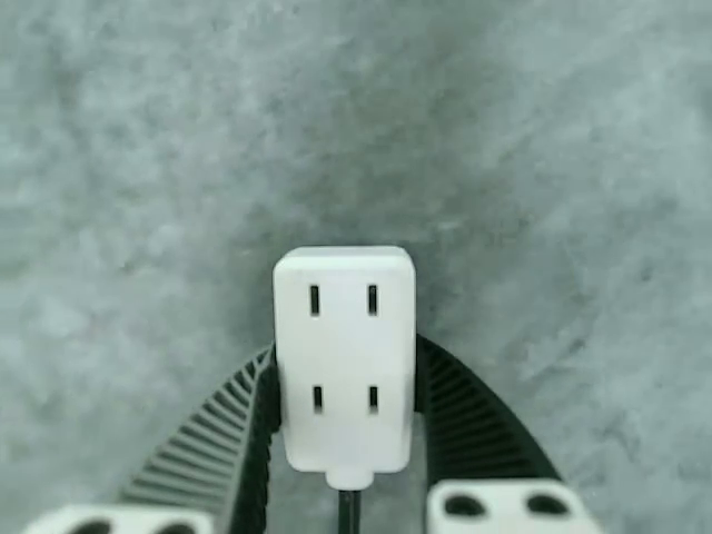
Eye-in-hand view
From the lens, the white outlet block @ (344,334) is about 98 mm away.
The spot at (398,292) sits 96 mm from the camera.
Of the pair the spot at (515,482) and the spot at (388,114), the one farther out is the spot at (388,114).
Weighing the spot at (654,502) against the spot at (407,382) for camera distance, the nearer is the spot at (407,382).
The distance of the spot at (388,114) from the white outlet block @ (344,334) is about 43 mm.
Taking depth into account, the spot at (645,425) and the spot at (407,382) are 65 mm apart.
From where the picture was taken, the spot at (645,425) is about 121 mm away.
